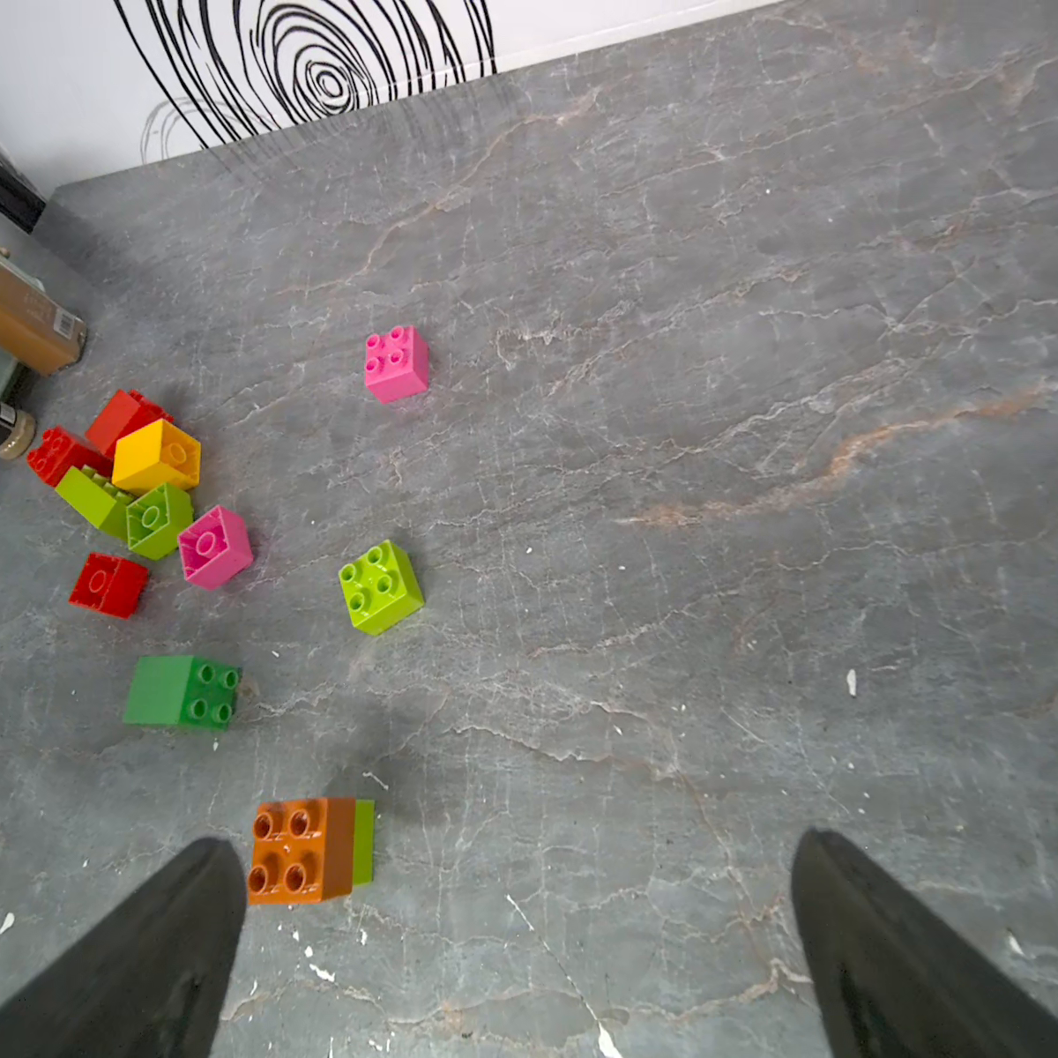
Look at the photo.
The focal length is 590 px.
Input: How wide should I open the fingers to get around the orange brick @ x=301, y=831?
1. 6.3 cm 2. 3.7 cm
Output: 2
Input: Which one is more distant from the lens: the lime oblong brick @ x=377, y=582 or the orange brick @ x=301, y=831?
1. the orange brick 2. the lime oblong brick
Output: 2
Input: How much is the width of the lime oblong brick @ x=377, y=582?
1. 3.7 cm 2. 7.5 cm
Output: 1
